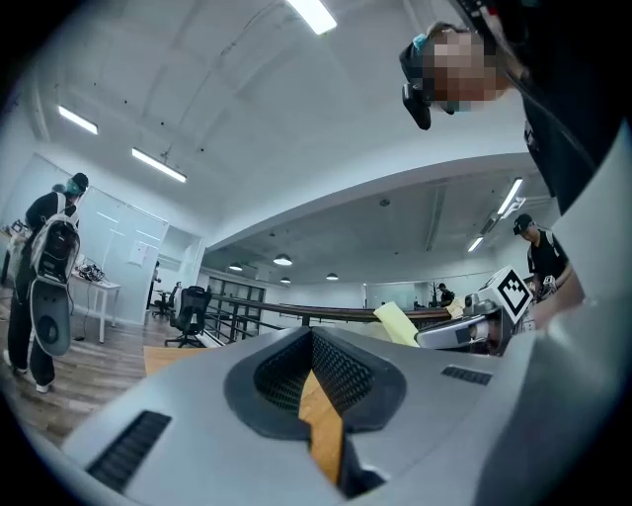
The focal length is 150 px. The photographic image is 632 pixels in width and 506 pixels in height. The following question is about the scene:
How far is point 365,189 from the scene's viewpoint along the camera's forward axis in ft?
4.582

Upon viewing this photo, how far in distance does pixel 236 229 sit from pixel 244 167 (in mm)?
1483

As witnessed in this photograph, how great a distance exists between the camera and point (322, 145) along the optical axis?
6.364 feet

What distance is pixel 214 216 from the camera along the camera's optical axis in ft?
11.576

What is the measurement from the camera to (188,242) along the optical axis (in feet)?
10.600

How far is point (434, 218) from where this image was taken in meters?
3.406

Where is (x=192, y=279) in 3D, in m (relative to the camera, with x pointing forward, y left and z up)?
(2.943, 2.893, -0.627)

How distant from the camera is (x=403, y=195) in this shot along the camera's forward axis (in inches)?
117.52

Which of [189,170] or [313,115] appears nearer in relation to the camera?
[313,115]

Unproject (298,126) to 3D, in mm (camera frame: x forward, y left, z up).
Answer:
(2063, 253, 2147)

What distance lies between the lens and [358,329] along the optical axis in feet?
2.524

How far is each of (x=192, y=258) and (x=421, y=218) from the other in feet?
20.494

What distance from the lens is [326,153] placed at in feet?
5.999

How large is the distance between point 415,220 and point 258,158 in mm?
4320

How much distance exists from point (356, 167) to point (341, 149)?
495 mm

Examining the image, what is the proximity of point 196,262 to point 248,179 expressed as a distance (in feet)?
7.796

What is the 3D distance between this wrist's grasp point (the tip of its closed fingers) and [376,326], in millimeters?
807

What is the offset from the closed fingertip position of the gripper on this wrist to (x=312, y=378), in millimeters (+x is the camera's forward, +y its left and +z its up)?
(339, 12, -403)

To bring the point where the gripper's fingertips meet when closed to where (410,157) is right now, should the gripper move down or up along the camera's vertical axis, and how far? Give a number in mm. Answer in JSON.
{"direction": "up", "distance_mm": 958}

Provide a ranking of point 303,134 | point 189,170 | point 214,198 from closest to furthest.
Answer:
point 303,134 < point 189,170 < point 214,198

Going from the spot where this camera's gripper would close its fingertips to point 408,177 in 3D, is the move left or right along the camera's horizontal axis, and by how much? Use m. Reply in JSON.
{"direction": "right", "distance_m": 0.874}

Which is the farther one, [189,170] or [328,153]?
[189,170]

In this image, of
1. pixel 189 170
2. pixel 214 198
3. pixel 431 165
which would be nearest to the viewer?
pixel 431 165

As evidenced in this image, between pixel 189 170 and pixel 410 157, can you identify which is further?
pixel 189 170

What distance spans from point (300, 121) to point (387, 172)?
1.851 meters

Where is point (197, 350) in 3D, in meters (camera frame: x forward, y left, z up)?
(0.488, 0.517, -0.433)

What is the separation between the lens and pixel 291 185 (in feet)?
6.631
